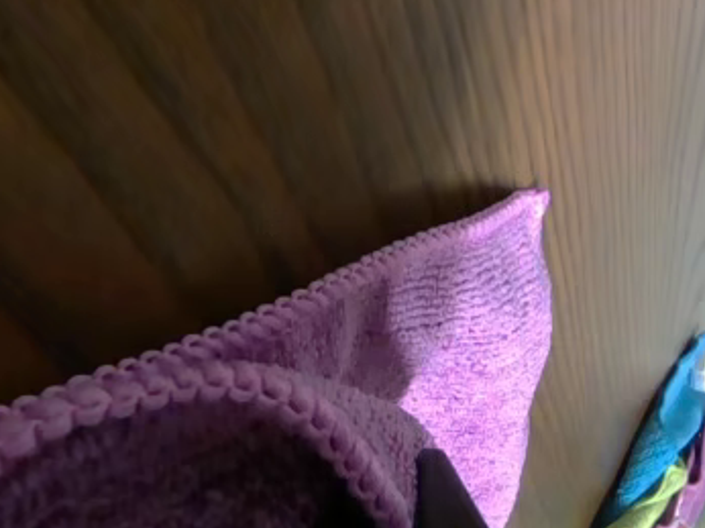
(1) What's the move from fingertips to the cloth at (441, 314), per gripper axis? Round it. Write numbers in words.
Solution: Right by one centimetre, up by zero centimetres, forward by four centimetres
